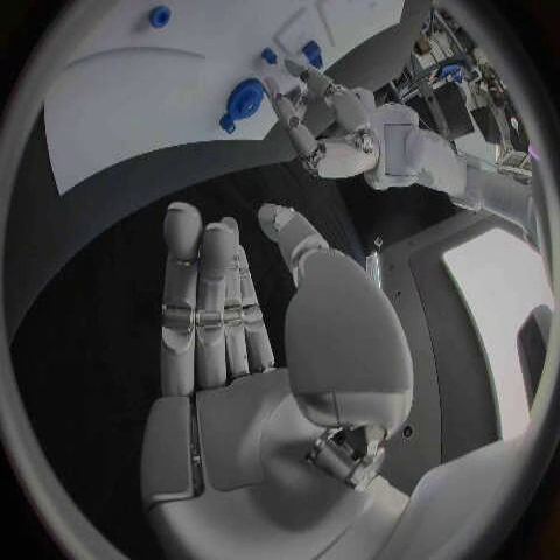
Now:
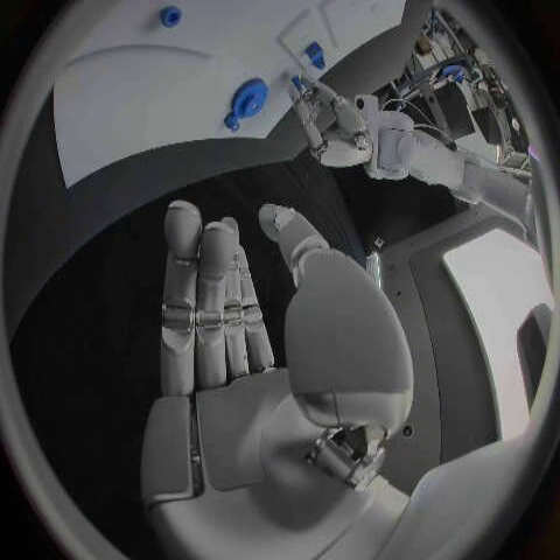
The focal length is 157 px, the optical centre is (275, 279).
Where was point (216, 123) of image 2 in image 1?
[211, 124]
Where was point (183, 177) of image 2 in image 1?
[181, 180]
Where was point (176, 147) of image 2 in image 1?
[173, 150]
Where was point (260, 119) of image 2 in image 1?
[257, 120]
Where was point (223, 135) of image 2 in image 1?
[219, 137]
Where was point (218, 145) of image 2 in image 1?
[215, 147]
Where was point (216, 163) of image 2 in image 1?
[214, 165]
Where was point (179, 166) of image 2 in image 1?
[176, 168]
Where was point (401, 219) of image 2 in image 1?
[401, 219]
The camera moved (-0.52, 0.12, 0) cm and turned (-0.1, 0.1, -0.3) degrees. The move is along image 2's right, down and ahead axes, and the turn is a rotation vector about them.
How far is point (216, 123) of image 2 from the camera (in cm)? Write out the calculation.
Match in image 1: (211, 124)
Lens distortion: too large to triangulate
Depth ≈ 18.6 cm
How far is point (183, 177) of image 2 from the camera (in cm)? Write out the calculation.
Match in image 1: (181, 180)
Lens distortion: too large to triangulate
Depth ≈ 25.1 cm
